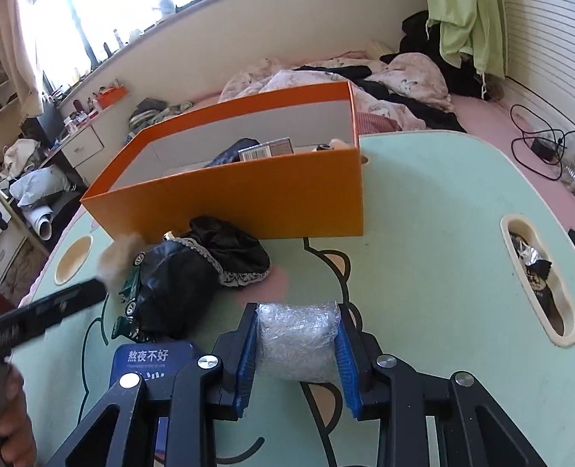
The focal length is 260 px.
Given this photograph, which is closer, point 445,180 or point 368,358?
point 368,358

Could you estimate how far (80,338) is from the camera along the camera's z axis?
165mm

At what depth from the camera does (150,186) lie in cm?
15.5

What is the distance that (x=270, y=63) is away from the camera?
106.9cm

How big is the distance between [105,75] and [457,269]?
1.954 meters

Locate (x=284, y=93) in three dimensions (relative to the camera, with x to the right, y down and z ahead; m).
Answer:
(-0.004, -0.128, 0.218)

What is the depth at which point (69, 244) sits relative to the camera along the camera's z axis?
0.285m

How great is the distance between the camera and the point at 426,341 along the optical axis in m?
0.113

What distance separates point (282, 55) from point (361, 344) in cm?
142.2

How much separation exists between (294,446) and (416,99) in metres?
0.756

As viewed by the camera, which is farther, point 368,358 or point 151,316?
point 151,316

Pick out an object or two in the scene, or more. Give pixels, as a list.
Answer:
- green toy car [128,301]

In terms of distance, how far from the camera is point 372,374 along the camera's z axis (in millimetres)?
68

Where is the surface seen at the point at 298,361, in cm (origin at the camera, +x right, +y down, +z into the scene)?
(0.4, 4.9, 9.4)

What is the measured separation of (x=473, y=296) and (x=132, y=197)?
22.9 cm

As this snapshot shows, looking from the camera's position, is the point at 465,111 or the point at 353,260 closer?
the point at 353,260

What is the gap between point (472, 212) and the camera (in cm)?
15.9

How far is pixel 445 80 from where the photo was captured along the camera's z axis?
2.289 feet
